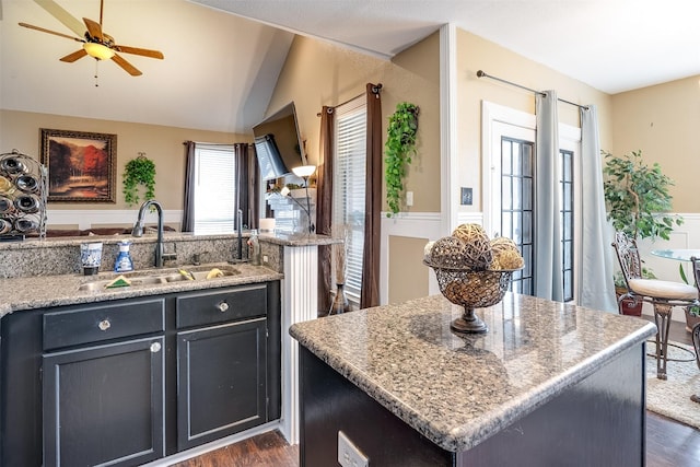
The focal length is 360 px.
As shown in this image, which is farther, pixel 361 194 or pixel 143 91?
pixel 143 91

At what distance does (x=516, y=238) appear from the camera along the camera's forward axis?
3271 mm

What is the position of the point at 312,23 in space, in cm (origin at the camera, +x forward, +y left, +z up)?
(253, 26, 147)

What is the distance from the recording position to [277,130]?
4.48m

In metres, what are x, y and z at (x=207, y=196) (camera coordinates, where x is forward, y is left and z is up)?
(6.55, 2.58, 0.67)

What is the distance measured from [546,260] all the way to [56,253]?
11.6 feet

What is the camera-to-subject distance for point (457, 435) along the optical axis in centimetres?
52

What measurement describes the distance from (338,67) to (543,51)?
1931 millimetres

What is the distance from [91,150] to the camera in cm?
574

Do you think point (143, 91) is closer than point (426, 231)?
No

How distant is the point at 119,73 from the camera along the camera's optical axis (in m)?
5.07

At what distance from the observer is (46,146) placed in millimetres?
5445

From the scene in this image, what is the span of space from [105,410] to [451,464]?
1.73 metres

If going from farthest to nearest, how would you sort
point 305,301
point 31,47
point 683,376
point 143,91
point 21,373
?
point 143,91 > point 31,47 > point 683,376 > point 305,301 > point 21,373

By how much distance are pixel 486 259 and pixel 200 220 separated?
6394mm

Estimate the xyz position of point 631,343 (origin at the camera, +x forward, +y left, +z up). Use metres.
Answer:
(0.90, -0.70, -0.27)

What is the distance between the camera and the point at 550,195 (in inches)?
126

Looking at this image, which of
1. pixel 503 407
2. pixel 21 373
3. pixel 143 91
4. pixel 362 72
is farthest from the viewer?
pixel 143 91

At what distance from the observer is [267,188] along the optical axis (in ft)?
18.6

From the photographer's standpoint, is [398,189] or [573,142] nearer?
[398,189]

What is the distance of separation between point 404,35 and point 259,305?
220 cm

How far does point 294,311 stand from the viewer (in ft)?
6.67

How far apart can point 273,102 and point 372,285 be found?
3935 millimetres
